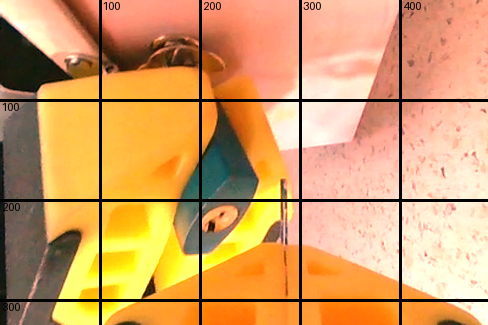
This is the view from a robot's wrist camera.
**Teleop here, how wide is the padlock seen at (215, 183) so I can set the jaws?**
1.3 centimetres.

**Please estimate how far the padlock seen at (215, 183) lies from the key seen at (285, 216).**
3.1 centimetres.

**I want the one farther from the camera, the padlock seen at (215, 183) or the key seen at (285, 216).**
The key.

